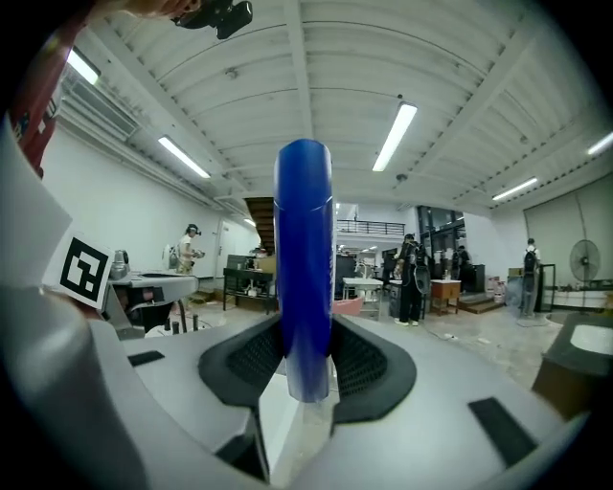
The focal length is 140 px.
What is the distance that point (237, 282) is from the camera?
310.4cm

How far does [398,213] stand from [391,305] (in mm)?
4781

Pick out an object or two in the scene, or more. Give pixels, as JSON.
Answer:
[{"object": "bottle", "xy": [304, 259]}]

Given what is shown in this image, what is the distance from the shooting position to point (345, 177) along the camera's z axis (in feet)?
9.772

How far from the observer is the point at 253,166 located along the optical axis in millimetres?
2399

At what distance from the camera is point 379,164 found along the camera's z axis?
190.5cm

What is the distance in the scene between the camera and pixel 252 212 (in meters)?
4.296

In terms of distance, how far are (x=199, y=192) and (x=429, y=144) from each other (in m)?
5.059

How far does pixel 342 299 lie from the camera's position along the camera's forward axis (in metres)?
3.011

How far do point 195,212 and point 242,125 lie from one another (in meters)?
3.147

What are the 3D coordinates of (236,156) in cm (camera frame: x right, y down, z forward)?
(-137.6, -162.7, 238.8)

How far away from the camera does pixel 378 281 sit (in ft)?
8.802

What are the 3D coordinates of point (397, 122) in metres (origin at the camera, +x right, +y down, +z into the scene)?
(0.968, -1.278, 1.153)

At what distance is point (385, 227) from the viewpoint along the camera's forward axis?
6.114 meters

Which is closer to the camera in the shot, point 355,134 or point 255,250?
point 355,134

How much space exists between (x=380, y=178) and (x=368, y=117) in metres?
1.611

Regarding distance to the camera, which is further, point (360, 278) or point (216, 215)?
point (216, 215)

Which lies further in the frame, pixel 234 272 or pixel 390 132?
pixel 234 272
